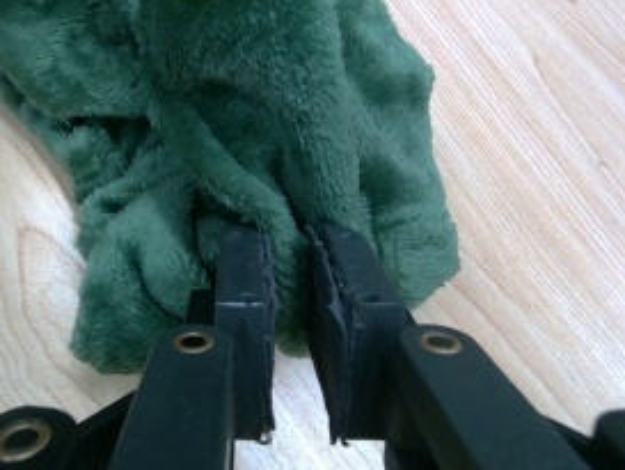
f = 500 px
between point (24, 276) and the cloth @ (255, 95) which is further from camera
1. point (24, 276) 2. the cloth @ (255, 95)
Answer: 1
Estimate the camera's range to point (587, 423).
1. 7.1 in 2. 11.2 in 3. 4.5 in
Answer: 1
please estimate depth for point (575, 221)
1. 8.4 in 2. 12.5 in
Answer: 1
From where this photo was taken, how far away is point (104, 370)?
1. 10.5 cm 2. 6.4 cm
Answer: 1
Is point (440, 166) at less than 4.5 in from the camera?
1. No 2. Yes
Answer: 1
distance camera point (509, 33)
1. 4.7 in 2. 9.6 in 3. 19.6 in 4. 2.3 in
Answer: 2
